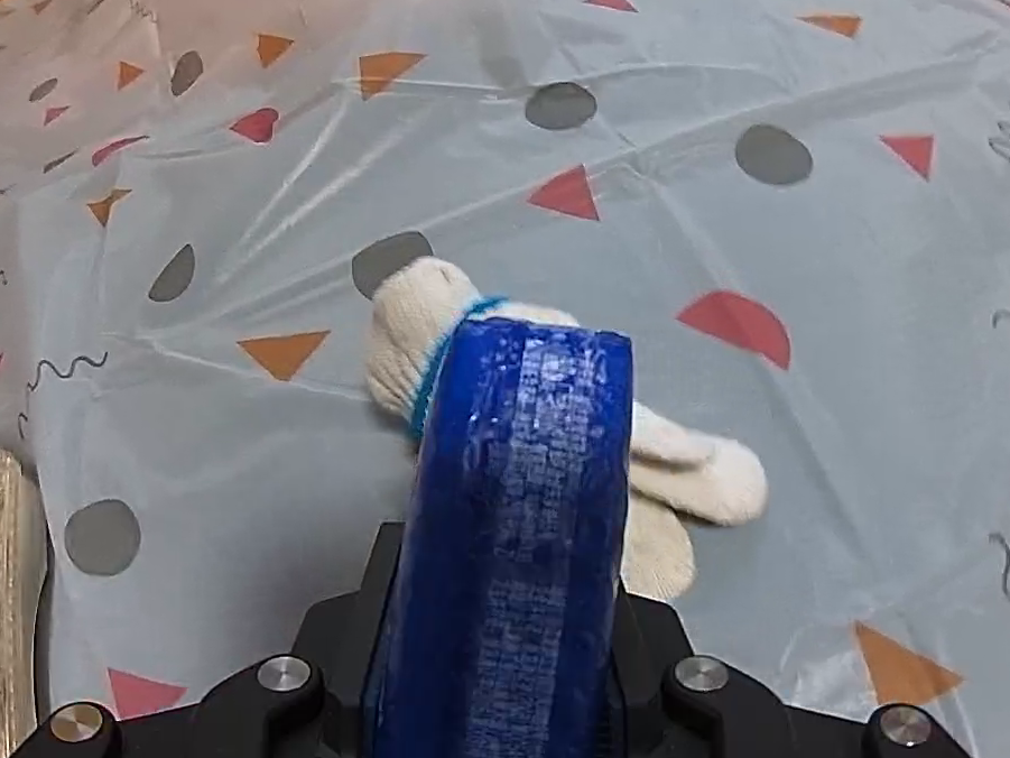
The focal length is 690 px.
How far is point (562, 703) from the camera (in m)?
0.074
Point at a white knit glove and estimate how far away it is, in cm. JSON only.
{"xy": [713, 478], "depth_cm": 17.4}
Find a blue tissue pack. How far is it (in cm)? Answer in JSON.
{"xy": [489, 701], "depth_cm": 7.4}
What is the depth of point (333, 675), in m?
0.078
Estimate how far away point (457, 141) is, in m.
0.277
